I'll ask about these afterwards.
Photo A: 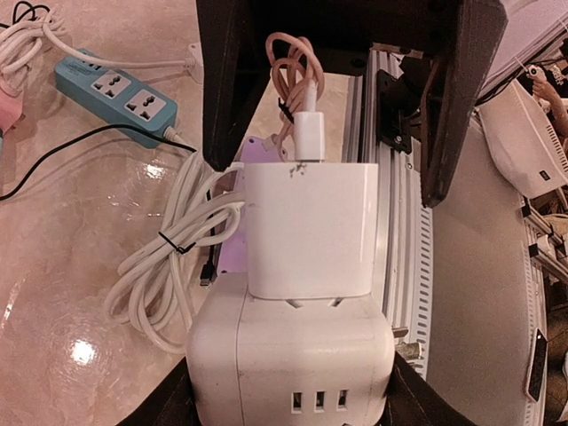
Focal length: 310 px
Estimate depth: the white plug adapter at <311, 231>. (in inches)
3.6
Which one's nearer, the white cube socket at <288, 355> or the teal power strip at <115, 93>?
white cube socket
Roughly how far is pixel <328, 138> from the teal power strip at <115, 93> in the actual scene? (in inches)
10.9
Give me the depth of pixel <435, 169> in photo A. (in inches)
3.7
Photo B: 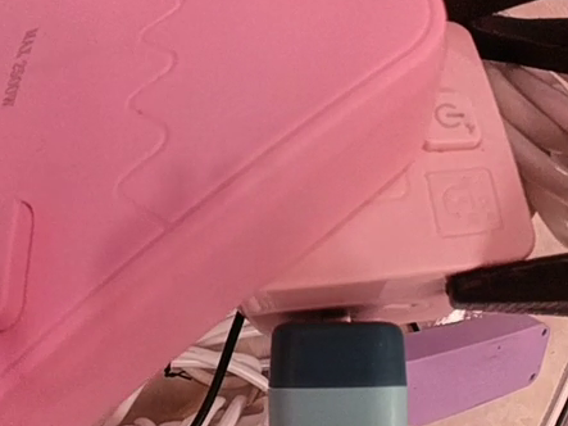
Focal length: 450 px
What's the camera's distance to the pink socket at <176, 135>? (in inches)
1.9
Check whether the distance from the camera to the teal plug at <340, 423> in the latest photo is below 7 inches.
yep
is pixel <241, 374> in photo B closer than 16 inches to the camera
yep
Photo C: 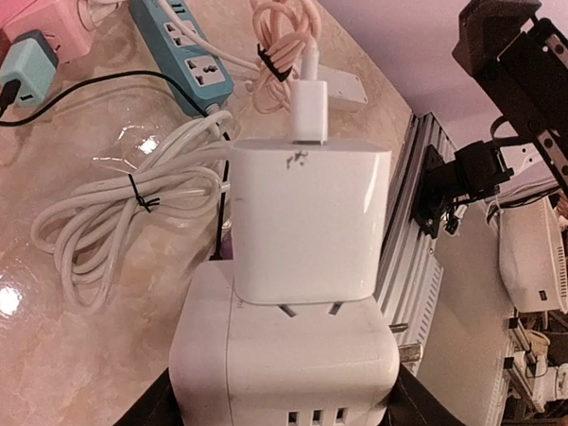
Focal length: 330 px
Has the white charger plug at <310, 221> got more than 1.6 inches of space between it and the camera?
yep
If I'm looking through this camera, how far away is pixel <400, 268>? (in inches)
17.4
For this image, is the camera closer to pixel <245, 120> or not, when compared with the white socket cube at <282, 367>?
nope
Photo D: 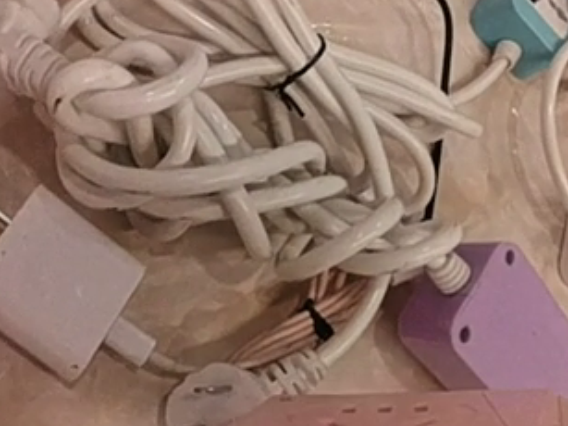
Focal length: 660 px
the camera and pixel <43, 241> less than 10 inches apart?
yep
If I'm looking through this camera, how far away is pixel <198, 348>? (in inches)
8.8
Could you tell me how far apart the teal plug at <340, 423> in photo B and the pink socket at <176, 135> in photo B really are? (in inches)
2.2
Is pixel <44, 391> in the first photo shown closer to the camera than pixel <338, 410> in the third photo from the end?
nope
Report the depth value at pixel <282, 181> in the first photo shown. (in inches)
3.5
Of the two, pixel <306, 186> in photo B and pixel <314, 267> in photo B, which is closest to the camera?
pixel <306, 186> in photo B
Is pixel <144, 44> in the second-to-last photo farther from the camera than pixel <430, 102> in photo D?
yep
